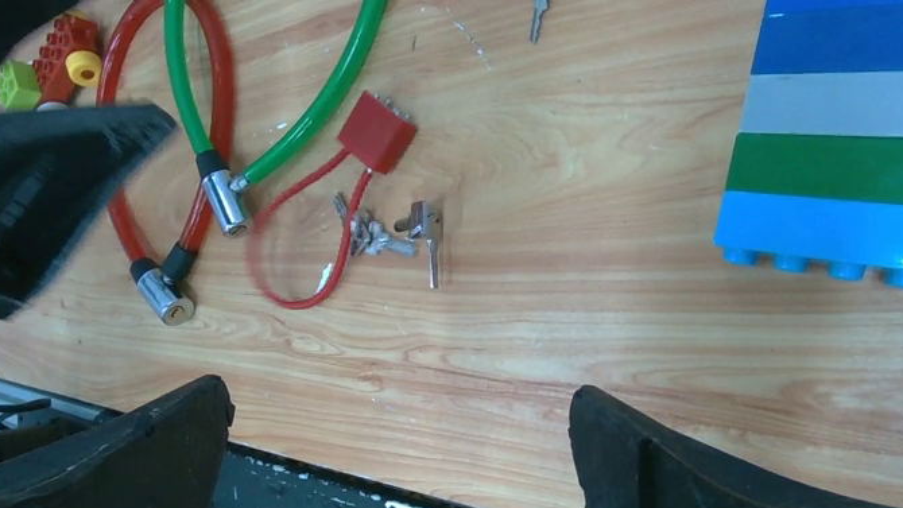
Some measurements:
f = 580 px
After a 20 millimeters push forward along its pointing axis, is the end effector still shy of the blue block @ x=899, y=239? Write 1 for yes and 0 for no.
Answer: 1
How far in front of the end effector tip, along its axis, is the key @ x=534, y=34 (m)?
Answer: Roughly 0.188 meters.
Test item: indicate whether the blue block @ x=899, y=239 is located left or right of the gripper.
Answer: Right.
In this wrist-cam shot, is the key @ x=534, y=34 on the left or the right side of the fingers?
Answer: Right.
